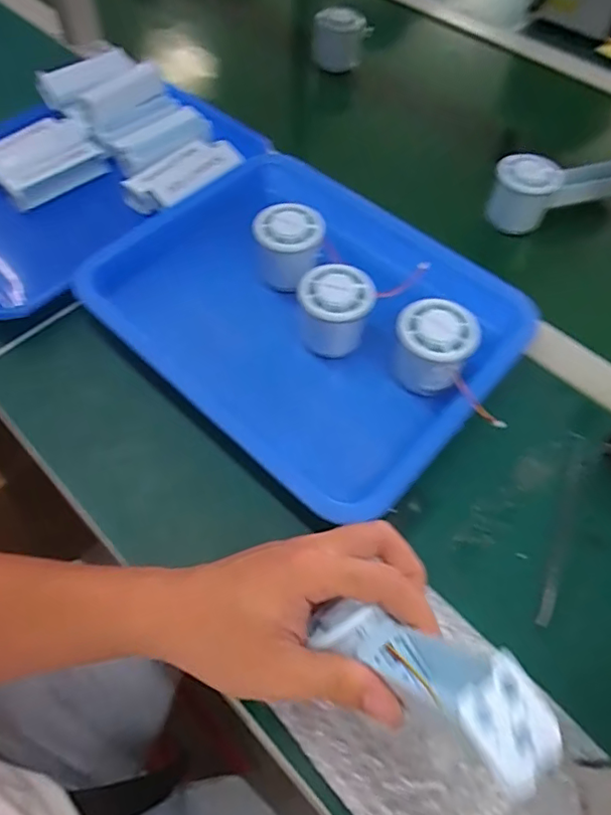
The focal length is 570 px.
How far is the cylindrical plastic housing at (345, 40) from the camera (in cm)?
73.9
